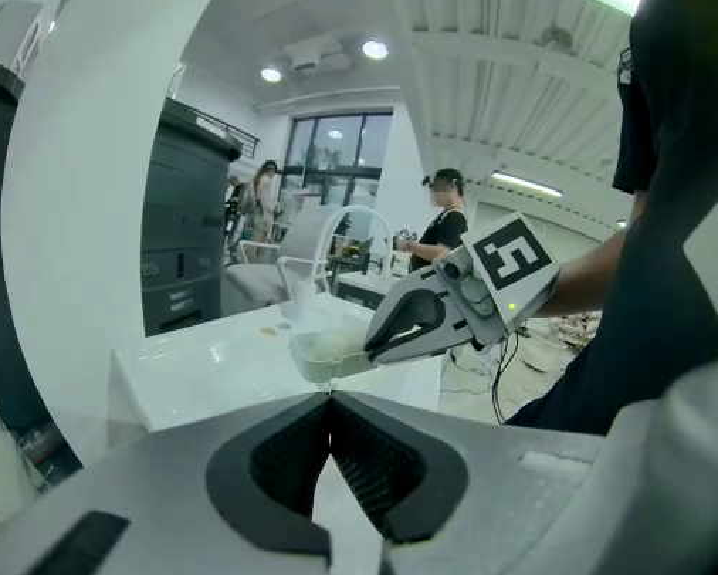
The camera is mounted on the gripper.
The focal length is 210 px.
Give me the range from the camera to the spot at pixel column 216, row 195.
About 0.65 metres.

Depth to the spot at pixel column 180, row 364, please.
I'd estimate 0.27 metres.

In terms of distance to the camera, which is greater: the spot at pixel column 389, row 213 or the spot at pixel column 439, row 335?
The spot at pixel column 389, row 213, it's more distant.

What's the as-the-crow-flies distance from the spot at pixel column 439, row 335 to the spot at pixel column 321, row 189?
6.28 metres or so.

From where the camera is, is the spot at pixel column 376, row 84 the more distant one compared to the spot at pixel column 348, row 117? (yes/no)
No

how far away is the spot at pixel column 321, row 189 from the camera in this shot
Close to 5.69 metres.

